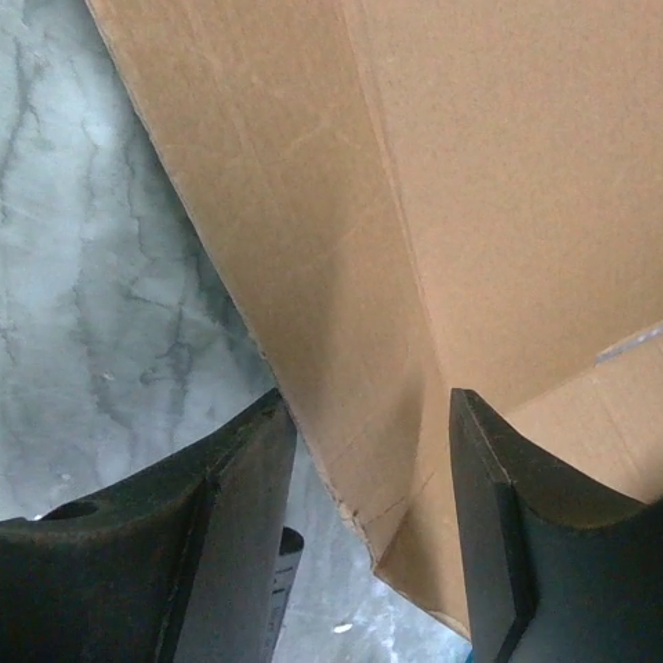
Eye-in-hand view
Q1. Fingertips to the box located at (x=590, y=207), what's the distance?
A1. Approximately 0.090 m.

